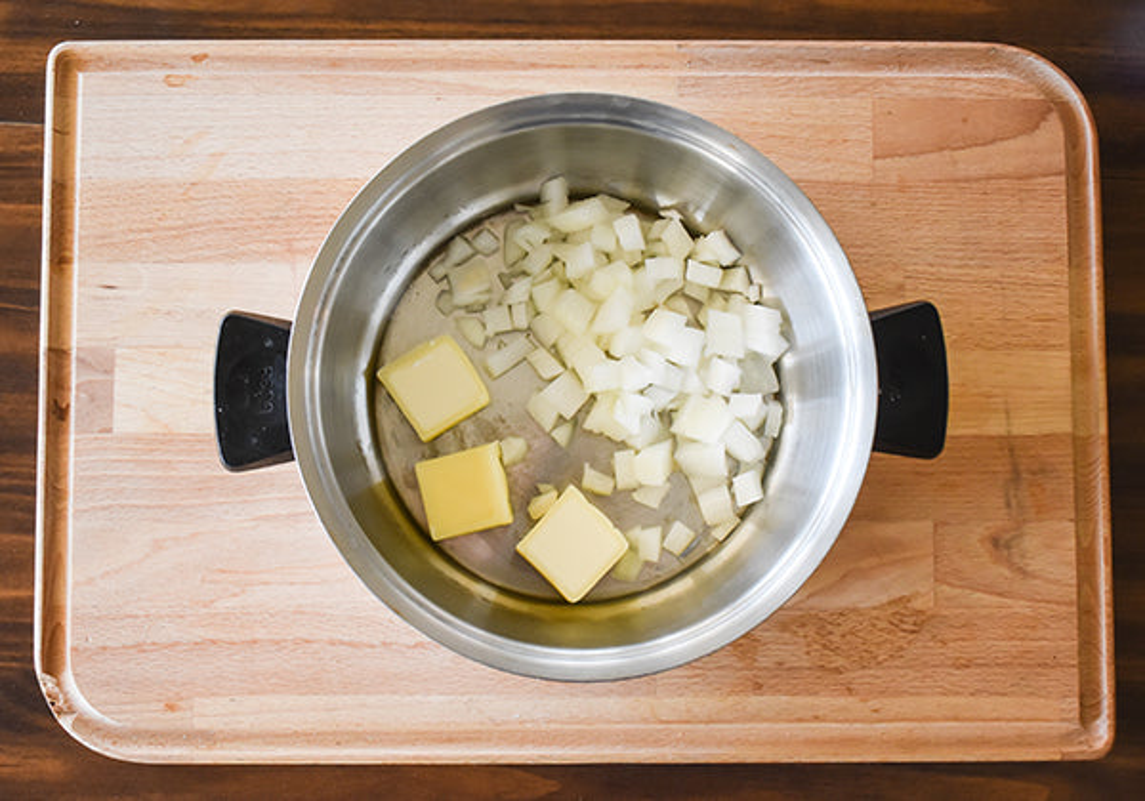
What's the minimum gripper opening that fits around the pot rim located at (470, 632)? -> ~21 cm
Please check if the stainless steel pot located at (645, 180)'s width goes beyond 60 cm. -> no
